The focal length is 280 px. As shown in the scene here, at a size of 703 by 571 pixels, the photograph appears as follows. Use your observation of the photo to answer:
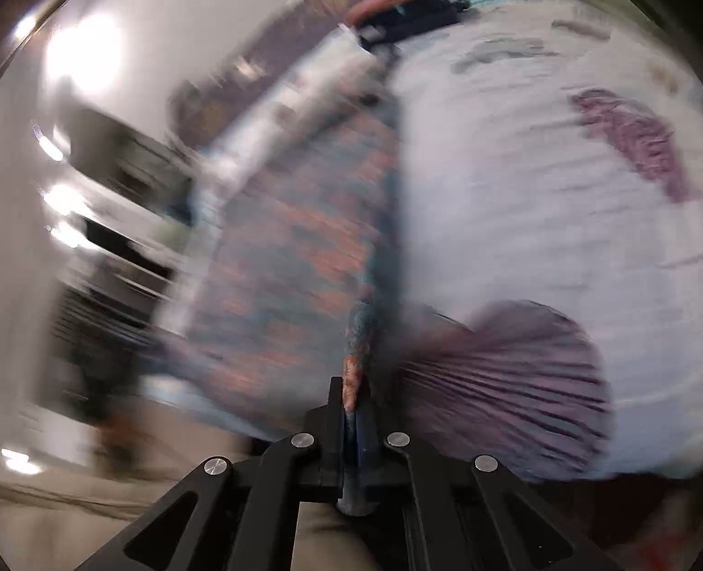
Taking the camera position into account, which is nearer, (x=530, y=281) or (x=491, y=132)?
(x=530, y=281)

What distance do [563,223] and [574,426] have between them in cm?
9.0

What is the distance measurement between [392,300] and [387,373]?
0.04 metres

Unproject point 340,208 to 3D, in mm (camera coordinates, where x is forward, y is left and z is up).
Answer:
(226, 8, 63)

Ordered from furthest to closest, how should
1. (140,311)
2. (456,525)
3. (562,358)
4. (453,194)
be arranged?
1. (140,311)
2. (453,194)
3. (562,358)
4. (456,525)

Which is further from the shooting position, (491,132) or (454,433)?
(491,132)

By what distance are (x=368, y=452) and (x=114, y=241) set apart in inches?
181.42

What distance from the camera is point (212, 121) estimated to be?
1273 millimetres

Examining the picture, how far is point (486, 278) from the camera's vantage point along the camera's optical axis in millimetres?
123

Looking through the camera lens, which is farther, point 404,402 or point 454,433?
point 404,402

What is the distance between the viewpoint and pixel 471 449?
9.4 cm

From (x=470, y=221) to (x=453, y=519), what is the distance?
0.14 m

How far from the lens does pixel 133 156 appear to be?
289.8 centimetres

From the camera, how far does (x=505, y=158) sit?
140 mm

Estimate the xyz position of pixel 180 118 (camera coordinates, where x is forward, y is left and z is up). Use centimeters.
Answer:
(129.3, 105.2, 107.7)

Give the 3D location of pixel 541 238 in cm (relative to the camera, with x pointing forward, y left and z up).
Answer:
(11.0, -8.9, 2.4)

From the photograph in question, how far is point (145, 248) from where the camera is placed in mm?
2843

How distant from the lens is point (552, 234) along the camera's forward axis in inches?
4.20

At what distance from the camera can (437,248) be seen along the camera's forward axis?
0.488 feet

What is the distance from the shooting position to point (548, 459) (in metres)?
0.07

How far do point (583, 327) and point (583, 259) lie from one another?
0.03 m

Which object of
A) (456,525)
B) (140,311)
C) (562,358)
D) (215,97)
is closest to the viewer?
(456,525)
